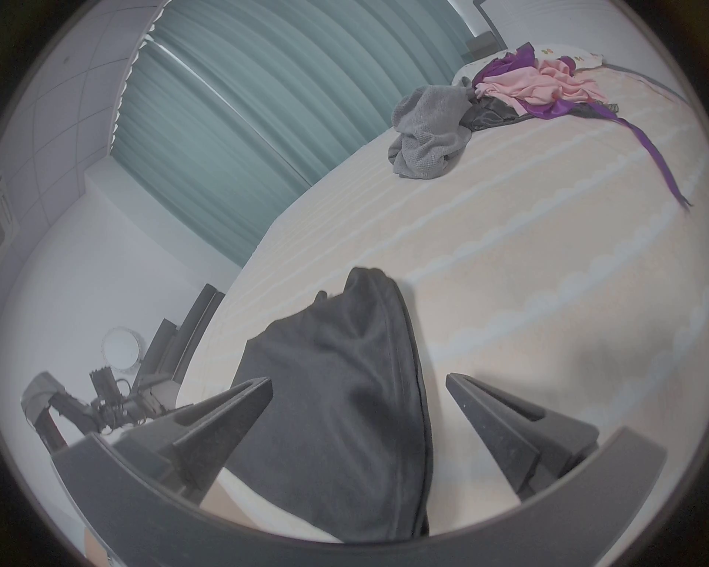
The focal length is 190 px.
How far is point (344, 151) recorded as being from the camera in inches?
51.31

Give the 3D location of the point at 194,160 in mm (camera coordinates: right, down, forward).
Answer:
(-1541, -1190, 1304)

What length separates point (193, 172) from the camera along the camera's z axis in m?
1.404

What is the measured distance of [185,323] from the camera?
1687 mm

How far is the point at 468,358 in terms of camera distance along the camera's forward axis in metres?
0.109

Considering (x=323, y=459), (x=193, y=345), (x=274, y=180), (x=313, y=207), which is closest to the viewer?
(x=323, y=459)

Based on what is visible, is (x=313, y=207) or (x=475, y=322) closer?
(x=475, y=322)

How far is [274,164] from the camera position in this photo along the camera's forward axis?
4.578ft

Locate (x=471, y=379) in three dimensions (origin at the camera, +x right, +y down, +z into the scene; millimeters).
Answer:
(56, 46, 77)

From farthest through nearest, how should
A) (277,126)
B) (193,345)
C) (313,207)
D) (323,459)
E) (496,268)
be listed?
(193,345) > (277,126) > (313,207) > (496,268) > (323,459)

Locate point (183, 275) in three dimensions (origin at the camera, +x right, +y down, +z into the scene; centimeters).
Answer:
(-212.0, -9.6, 189.3)

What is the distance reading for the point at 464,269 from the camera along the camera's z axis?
148mm

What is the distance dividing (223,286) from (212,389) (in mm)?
2251

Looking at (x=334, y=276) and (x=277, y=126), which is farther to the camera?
(x=277, y=126)

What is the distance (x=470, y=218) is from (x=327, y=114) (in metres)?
1.499

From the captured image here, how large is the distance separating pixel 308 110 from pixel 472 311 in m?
1.628

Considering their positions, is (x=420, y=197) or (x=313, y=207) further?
(x=313, y=207)

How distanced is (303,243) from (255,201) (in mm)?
1622

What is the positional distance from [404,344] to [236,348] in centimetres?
40.6

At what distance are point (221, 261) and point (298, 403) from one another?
2707mm

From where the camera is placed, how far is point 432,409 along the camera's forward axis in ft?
0.342

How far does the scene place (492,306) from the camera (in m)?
0.117

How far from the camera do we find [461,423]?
88 millimetres
